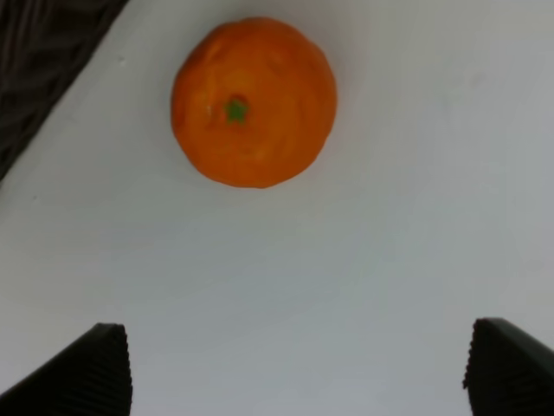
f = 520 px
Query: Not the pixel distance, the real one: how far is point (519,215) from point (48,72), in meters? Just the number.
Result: 0.231
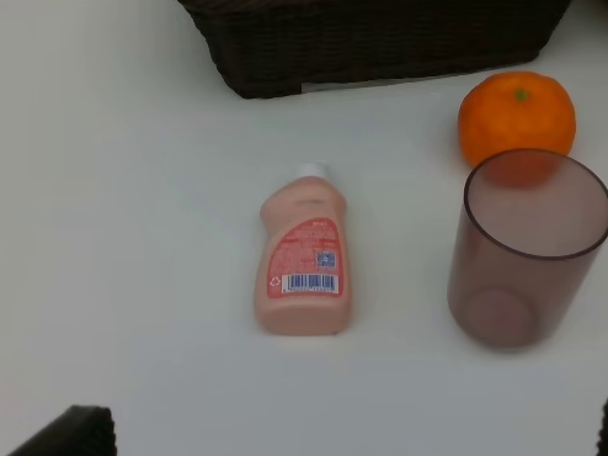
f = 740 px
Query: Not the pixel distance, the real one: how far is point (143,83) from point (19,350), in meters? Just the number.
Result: 0.219
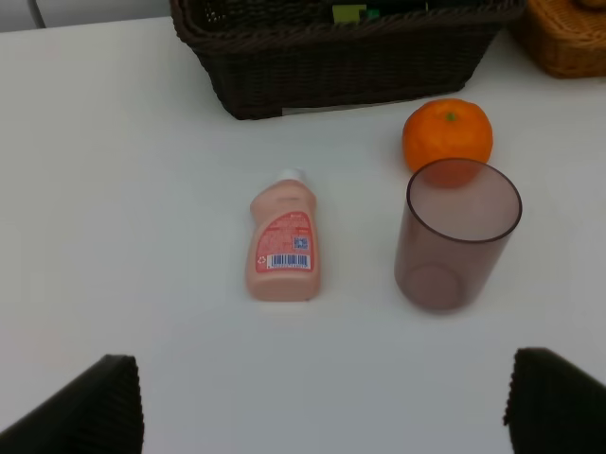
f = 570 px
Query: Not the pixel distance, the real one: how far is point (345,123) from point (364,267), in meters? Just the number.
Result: 0.160
